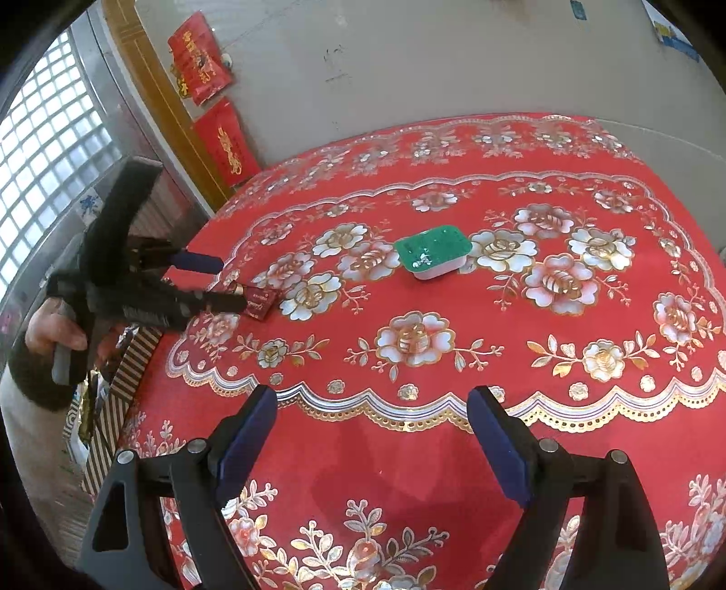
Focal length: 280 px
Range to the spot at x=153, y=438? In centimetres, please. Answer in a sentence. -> The z-distance from the camera to the spot at x=153, y=438 is 19.5 cm.
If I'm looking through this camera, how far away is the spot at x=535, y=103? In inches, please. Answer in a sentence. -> The spot at x=535, y=103 has a depth from the camera of 14.8 in.
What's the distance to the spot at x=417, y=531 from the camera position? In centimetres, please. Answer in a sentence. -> Relative to the camera, the spot at x=417, y=531 sits at a depth of 10.6 cm.
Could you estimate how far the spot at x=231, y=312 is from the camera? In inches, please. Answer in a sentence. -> Seen from the camera, the spot at x=231, y=312 lies at a depth of 8.5 in.
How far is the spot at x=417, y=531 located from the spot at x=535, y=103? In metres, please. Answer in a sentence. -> A straight line from the spot at x=417, y=531 to the spot at x=535, y=103 would be 0.681 m long.
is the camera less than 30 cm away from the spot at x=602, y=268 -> yes
